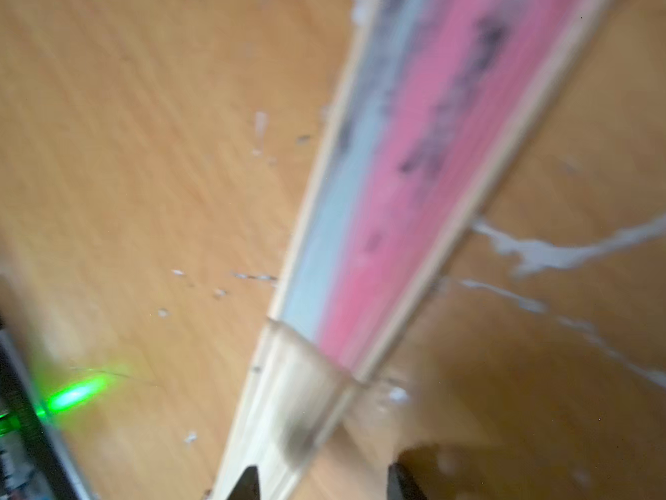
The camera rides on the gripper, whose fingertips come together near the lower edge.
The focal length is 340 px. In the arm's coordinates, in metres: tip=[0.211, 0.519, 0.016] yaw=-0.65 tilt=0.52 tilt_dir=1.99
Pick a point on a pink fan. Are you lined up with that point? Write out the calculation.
Pink fan: at (418, 166)
Spot straight below the gripper: (332, 457)
Error right in the image ≈ 0.021 m
Error up in the image ≈ 0.080 m
Image right, in the arm's axes = (cos(yaw), sin(yaw)) = (cos(-0.65), sin(-0.65)) = (0.796, -0.605)
Image up, in the arm's axes = (-sin(yaw), cos(yaw)) = (0.605, 0.796)
Move = error right * image right + error up * image up = 0.021 * (0.796, -0.605) + 0.080 * (0.605, 0.796) = (0.065, 0.051) m
Goal = tip + move = (0.211, 0.519) + (0.065, 0.051) = (0.276, 0.570) m
Length of the move = sqrt(0.065^2 + 0.051^2) = 0.083 m
Lined up (within 0.02 m)? 0.083 >= 0.02, so no
